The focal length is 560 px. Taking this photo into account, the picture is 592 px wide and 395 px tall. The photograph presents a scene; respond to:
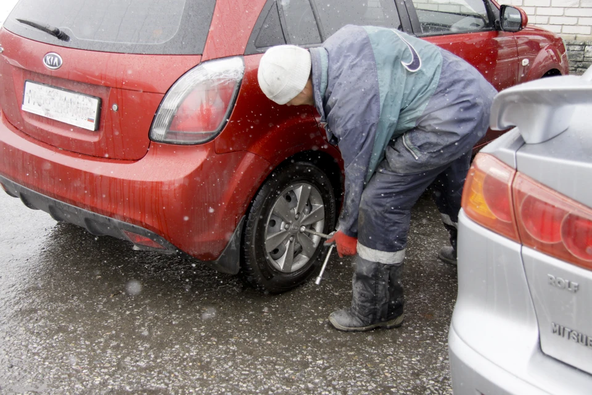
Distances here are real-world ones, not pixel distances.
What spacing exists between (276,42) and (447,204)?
4.06 ft

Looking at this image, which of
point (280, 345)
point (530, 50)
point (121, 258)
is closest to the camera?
point (280, 345)

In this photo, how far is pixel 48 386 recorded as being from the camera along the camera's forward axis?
2225mm

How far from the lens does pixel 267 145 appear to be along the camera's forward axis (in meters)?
2.46

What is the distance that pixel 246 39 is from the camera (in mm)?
2354

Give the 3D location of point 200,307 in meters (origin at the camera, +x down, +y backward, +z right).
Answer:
(0.55, -2.80, -0.48)

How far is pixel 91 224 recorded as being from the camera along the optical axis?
8.27 ft

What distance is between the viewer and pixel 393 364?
2.40m

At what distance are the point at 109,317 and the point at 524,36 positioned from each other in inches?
135

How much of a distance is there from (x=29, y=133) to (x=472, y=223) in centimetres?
211

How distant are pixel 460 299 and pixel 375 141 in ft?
2.56

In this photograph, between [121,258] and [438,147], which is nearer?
[438,147]

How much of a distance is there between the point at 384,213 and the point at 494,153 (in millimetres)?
957

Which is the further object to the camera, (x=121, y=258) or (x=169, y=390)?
(x=121, y=258)

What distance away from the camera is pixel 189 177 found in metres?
2.26

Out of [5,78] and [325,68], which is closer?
[325,68]

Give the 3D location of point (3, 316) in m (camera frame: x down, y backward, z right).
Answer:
(0.57, -2.69, -1.40)

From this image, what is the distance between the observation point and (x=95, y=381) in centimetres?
226

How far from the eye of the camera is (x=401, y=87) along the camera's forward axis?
84.8 inches

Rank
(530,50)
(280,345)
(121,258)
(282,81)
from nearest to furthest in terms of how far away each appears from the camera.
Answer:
(282,81) → (280,345) → (121,258) → (530,50)

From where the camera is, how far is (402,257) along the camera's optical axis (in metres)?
2.58

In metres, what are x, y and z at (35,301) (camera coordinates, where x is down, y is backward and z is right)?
(0.52, -2.81, -1.31)

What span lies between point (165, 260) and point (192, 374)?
3.49 feet
